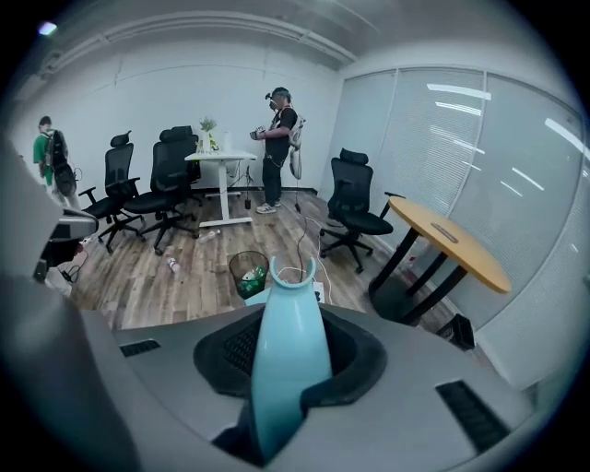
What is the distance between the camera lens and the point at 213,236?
4.224ft

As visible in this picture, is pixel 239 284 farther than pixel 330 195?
No

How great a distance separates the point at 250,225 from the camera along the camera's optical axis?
160.6 cm

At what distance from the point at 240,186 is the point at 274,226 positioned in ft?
4.39

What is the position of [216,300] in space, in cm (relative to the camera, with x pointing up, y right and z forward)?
(-44.5, -51.2, 81.3)

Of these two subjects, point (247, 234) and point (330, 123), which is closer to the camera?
point (247, 234)

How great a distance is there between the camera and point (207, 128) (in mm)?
1017

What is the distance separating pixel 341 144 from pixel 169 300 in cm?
299.5

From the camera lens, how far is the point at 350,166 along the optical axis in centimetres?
142.1

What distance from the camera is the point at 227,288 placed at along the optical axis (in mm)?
908

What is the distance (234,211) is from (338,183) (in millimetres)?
1397

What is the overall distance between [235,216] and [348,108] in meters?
2.54

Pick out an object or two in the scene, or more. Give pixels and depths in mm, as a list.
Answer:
- trash can [247,274]: 913 mm

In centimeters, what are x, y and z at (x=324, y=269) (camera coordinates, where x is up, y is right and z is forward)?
(-32.6, 29.0, 121.9)

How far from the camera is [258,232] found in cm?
151.2

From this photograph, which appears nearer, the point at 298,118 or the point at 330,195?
the point at 298,118

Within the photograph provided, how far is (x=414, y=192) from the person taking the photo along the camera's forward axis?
4.081 ft

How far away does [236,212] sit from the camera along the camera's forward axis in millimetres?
1808
